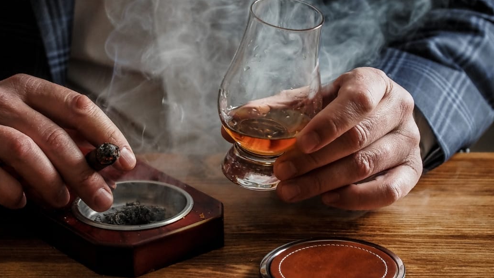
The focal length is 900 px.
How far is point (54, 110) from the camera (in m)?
0.558
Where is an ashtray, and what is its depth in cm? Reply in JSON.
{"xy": [138, 237], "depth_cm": 52.3}
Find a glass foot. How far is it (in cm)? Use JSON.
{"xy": [249, 169], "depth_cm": 57.7}
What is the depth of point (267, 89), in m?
0.552
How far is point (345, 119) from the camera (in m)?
0.536
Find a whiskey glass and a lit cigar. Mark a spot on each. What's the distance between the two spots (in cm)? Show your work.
Whiskey glass: at (269, 88), depth ≈ 55.0 cm
Lit cigar: at (102, 156), depth ≈ 52.2 cm
Gap across the image ≈ 10.7 cm
Depth gap = 55.0 - 52.2 = 2.8 cm
Distance = √(gap across the image² + depth gap²) = √(10.7² + 2.8²) = 11.1 cm
